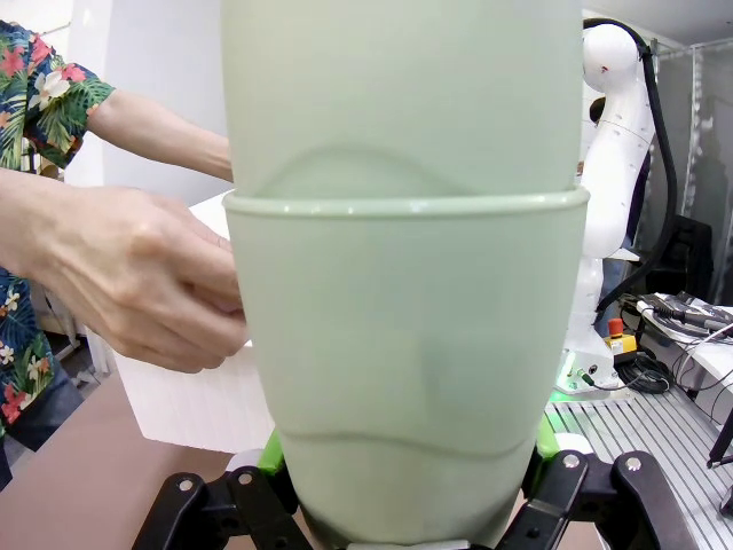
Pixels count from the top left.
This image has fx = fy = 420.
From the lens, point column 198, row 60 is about 230 cm away.
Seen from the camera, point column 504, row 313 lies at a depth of 7 cm.
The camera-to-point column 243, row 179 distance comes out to 7 cm.
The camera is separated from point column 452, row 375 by 7 cm.
